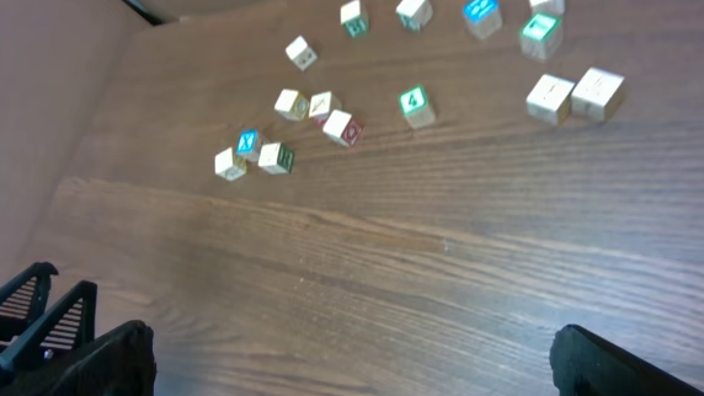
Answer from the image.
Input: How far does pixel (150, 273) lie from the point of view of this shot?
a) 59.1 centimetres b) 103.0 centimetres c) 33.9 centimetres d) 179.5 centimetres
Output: a)
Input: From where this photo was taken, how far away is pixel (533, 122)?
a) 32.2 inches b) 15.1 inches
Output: b)
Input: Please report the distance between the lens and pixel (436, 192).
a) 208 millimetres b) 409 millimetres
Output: b)
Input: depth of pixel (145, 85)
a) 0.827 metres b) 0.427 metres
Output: a)
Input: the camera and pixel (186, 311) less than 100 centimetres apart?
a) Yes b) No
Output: a)
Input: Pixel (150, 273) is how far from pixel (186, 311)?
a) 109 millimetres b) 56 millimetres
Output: a)
